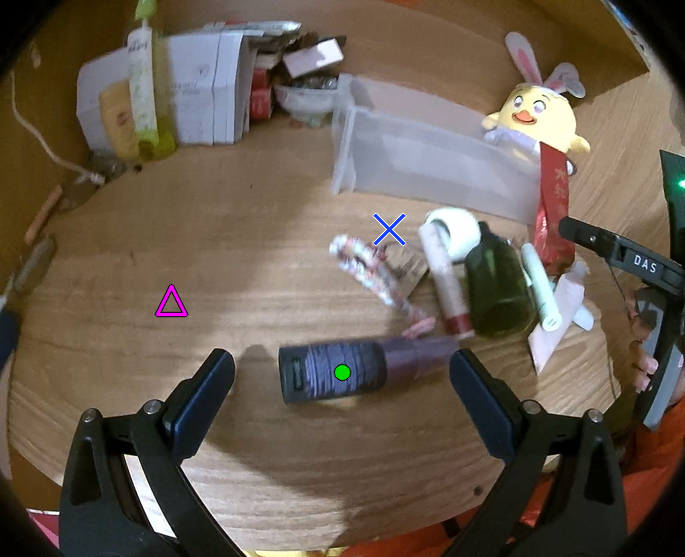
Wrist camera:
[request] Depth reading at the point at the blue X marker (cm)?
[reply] 20.2 centimeters
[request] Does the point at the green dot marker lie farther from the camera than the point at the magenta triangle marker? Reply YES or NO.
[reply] NO
